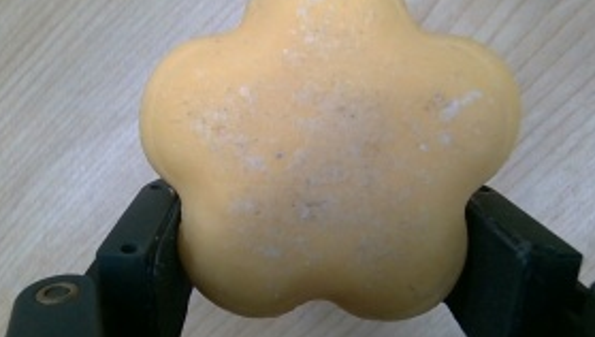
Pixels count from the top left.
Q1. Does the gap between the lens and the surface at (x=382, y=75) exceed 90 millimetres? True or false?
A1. false

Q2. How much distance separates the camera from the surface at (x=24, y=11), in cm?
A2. 13.6 centimetres

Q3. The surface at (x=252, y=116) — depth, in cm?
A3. 6.3 centimetres

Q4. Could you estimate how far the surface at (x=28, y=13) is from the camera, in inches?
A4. 5.4 inches

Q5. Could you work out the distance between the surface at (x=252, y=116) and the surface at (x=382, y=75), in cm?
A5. 1.8 centimetres

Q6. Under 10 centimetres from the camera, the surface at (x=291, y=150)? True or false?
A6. true

